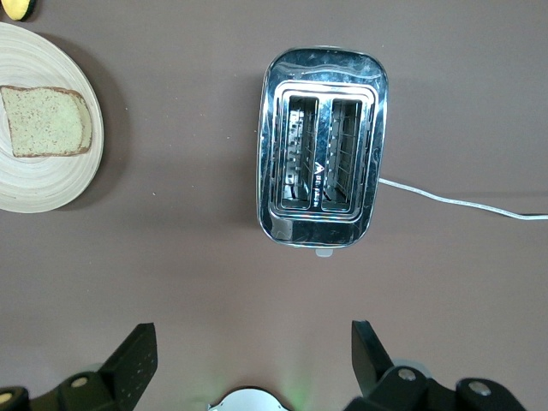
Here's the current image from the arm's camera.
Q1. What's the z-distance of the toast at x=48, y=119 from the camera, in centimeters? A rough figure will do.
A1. 55 cm

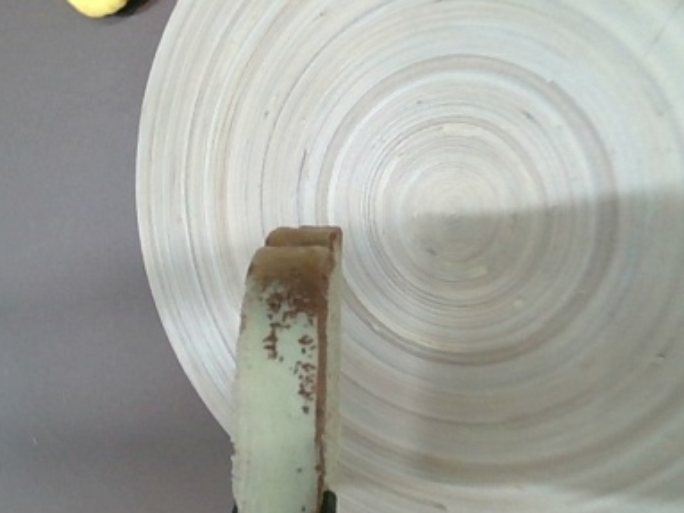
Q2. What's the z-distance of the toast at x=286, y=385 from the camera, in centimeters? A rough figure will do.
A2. 12 cm

